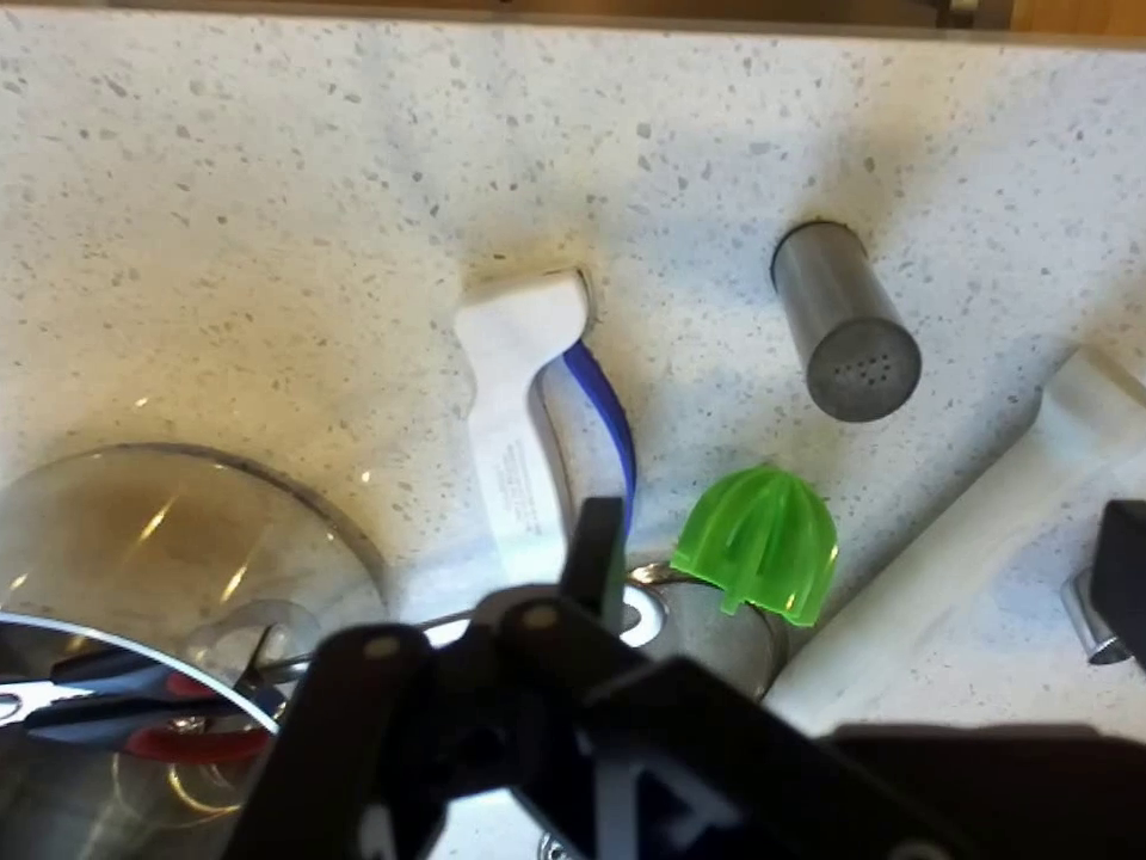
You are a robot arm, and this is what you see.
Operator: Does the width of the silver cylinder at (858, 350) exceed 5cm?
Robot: no
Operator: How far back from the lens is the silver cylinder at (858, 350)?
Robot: 23.5cm
